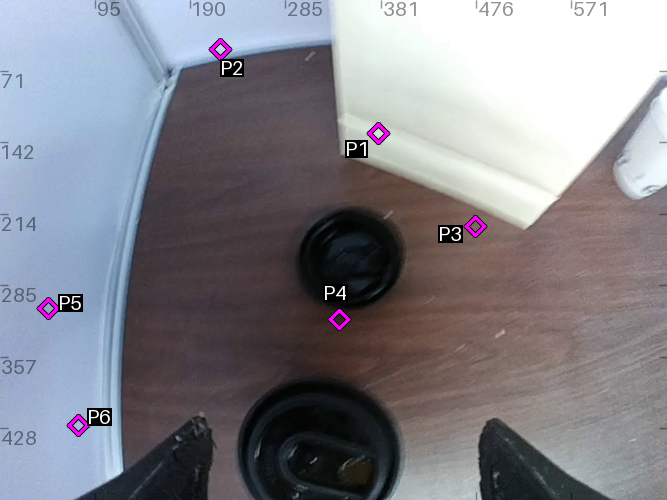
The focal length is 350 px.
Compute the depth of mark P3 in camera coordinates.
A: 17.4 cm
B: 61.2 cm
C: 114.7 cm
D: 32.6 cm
D
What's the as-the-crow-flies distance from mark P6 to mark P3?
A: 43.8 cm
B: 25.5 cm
A
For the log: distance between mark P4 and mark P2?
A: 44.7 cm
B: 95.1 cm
A
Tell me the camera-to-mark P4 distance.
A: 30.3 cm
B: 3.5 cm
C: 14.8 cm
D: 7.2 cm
A
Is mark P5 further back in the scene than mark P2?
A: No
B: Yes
A
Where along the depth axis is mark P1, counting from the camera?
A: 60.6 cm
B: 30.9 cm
B
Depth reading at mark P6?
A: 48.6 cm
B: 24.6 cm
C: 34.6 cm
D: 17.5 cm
B
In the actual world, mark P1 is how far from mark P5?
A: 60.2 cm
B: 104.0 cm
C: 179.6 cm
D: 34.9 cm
D
